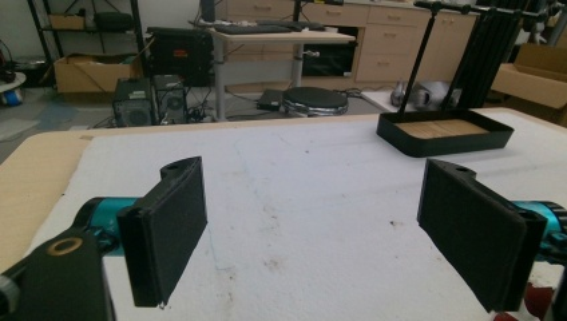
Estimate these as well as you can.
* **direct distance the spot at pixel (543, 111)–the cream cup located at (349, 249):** Not in the image
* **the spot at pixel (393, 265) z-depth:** 23.5 centimetres
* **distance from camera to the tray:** 41.1 centimetres
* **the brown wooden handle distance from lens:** Not in frame
